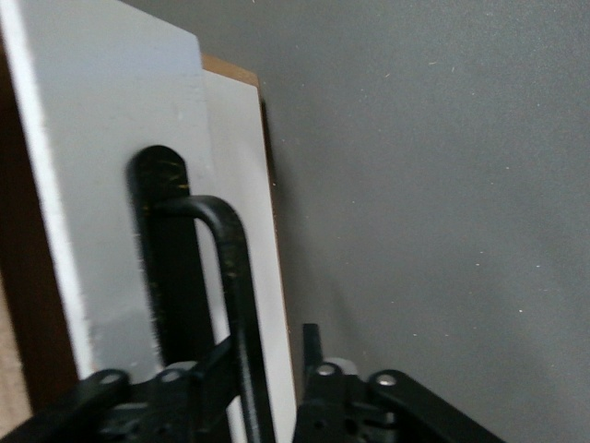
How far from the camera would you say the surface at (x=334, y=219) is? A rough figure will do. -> 283 mm
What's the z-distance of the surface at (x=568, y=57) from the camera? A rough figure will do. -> 204 mm
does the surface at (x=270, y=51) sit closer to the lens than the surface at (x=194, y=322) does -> no
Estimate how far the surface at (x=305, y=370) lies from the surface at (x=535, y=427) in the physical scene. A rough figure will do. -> 223 mm
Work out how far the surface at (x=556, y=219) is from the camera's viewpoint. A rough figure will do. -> 221 mm
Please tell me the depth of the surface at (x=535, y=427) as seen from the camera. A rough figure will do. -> 248 mm
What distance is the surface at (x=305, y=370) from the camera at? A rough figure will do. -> 125 mm
